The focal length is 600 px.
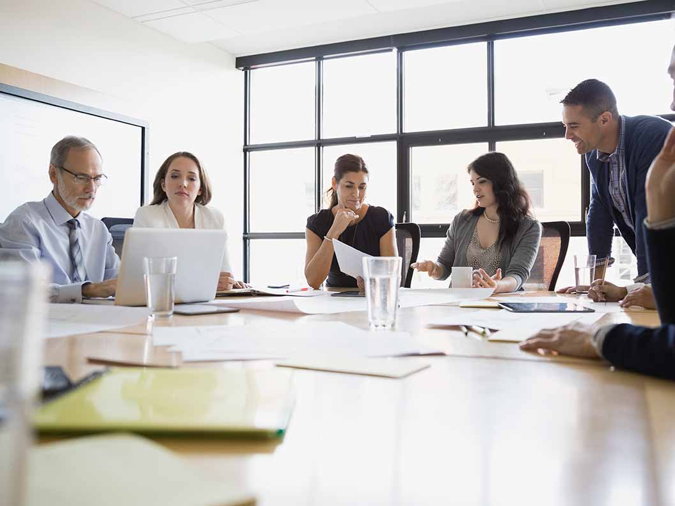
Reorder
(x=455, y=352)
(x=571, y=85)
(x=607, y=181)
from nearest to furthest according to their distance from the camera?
(x=455, y=352) → (x=607, y=181) → (x=571, y=85)

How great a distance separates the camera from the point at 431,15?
16.0 ft

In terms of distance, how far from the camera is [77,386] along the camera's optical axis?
0.61m

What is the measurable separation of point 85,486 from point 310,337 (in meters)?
0.71

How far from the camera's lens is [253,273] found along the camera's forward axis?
237 inches

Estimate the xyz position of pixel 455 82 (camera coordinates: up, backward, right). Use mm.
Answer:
(1490, -5219, 1031)

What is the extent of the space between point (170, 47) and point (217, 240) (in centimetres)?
404

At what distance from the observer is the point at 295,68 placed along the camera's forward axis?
5847mm

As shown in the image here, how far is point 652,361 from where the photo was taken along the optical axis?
2.46 feet

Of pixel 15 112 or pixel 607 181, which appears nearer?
pixel 607 181

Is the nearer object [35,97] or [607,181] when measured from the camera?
[607,181]

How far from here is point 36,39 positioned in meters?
3.93

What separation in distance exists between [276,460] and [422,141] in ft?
16.5

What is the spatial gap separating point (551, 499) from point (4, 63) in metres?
4.18

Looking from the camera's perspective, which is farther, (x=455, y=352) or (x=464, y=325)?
(x=464, y=325)

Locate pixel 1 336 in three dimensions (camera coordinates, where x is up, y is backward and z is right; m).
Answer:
(-0.03, -0.24, -0.13)

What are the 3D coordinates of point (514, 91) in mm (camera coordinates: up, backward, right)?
(1354, -4977, 1483)

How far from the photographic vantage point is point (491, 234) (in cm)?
302

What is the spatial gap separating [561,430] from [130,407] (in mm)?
391

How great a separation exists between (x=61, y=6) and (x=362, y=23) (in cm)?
231

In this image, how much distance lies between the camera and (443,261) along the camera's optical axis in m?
3.13

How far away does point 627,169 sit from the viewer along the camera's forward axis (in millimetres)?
2613

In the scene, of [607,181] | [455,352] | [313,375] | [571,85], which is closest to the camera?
[313,375]
